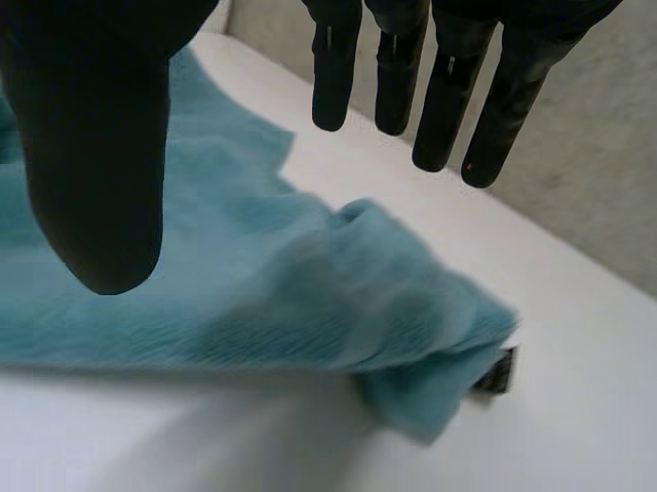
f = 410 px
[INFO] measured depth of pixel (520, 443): 271 mm
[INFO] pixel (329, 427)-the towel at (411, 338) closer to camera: The towel at (411, 338)
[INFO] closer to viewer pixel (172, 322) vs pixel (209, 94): Pixel (172, 322)
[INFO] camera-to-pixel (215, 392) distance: 222 mm
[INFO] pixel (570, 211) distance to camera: 642 mm
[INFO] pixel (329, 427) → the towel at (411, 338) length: 77 mm
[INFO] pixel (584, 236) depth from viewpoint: 640 mm
